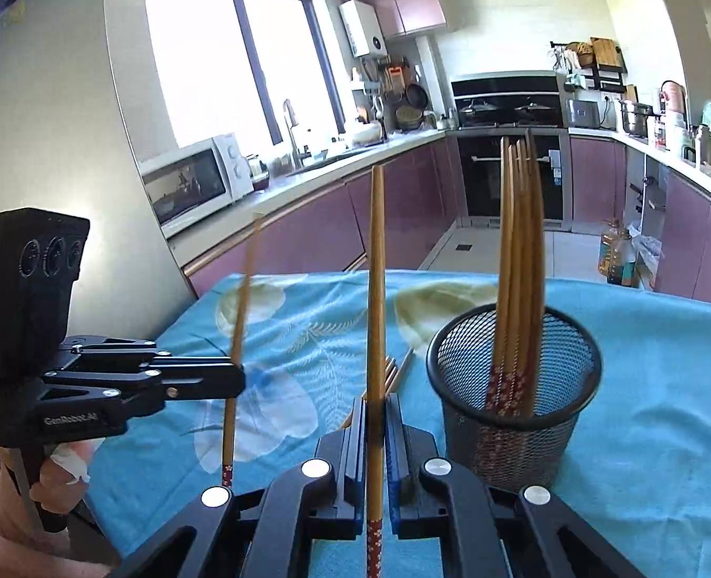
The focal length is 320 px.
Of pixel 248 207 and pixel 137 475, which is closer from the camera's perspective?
pixel 137 475

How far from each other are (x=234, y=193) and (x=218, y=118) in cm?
78.2

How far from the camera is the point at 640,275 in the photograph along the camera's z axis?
1174 mm

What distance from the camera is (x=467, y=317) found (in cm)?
17.5

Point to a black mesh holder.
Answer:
(510, 452)

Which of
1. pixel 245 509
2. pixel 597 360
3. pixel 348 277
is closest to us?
pixel 245 509

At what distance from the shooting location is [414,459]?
8.0cm

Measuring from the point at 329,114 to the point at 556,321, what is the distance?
248.1 centimetres

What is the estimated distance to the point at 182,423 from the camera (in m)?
0.287

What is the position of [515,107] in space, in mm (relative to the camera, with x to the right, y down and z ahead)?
(1186, -1439, 1964)

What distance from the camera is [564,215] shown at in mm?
1964

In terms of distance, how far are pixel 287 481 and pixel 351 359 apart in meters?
0.249

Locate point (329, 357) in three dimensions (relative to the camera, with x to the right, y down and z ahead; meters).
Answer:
(-0.027, 0.070, 0.326)

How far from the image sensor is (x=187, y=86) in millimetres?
1199

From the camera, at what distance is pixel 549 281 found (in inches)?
12.27

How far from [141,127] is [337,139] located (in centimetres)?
141.8

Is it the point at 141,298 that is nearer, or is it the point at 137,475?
the point at 137,475

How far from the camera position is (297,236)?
993 mm
